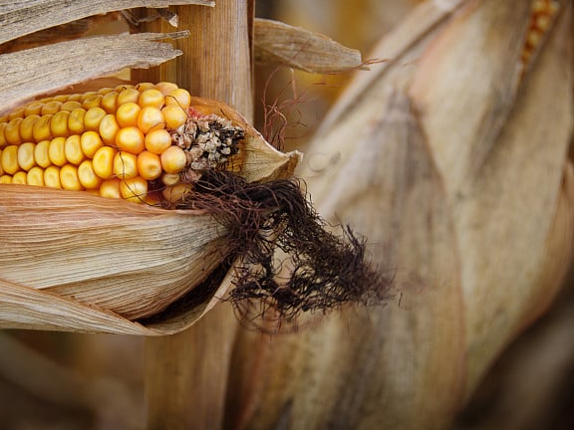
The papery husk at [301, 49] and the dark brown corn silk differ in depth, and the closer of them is the dark brown corn silk.
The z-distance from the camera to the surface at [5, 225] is 10 inches.
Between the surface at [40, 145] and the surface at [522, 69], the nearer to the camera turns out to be the surface at [40, 145].
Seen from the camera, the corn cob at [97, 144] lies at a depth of 9 inches.
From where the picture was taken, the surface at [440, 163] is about 13 inches away.
